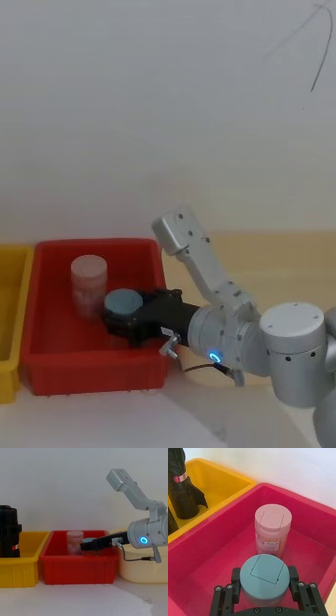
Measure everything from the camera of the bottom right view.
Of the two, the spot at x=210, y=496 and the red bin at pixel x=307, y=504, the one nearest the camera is the red bin at pixel x=307, y=504.
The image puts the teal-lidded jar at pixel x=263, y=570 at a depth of 16 centimetres.
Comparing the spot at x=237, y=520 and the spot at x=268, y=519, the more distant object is the spot at x=237, y=520.
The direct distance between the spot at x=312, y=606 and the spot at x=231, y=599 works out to 6 centimetres.
